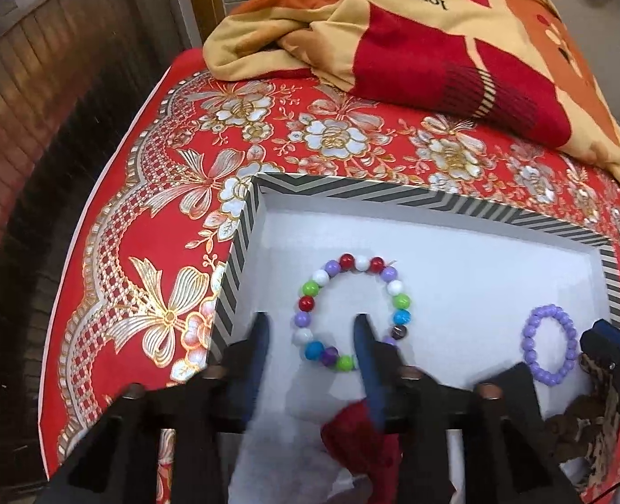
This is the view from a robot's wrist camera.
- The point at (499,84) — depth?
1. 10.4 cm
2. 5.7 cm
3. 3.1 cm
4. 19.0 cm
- 4
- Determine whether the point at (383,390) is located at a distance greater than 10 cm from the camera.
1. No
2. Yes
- 1
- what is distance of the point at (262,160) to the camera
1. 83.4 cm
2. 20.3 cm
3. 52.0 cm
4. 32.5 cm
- 2
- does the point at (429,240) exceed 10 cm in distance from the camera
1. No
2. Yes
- 2
